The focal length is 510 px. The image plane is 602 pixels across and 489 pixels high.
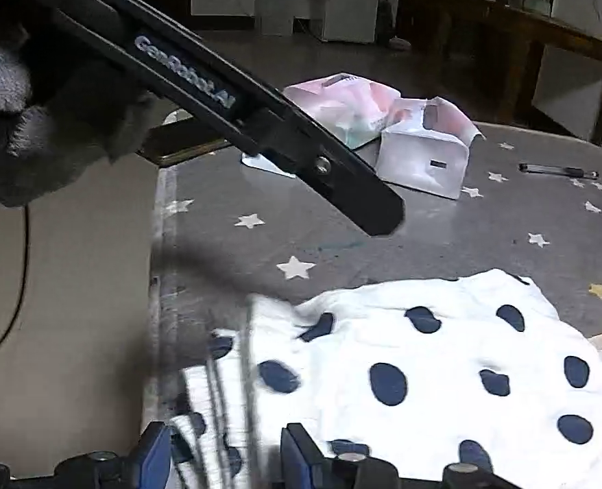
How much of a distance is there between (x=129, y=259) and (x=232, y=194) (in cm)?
113.2

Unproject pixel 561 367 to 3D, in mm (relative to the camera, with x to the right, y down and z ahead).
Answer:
(147, 63, 252)

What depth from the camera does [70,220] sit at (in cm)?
160.5

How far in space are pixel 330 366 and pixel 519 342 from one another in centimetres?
11.7

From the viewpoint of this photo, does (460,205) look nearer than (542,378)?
No

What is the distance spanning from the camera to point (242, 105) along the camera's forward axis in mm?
157

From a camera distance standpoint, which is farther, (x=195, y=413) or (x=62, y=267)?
(x=62, y=267)

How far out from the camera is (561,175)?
590mm

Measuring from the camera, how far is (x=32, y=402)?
989mm

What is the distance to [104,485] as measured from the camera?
8.3 centimetres

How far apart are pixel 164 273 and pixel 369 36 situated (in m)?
4.594

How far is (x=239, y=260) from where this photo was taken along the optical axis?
35.2 cm

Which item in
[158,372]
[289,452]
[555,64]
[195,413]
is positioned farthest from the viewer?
[555,64]

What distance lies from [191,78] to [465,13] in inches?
110.24

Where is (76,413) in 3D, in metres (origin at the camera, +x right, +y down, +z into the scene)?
(-0.484, 0.363, 0.985)

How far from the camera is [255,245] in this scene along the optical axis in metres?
0.369

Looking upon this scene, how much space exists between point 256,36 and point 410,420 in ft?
15.124

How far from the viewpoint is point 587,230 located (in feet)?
1.563

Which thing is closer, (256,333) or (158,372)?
(256,333)

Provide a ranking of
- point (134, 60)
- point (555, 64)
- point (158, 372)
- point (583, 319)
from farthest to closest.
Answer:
point (555, 64) → point (583, 319) → point (158, 372) → point (134, 60)

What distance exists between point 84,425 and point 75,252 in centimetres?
65.7

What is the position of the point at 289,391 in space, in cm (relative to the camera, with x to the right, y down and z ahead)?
(-0.4, 6.0, 20.2)

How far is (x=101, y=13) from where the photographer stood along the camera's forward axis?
0.138 m
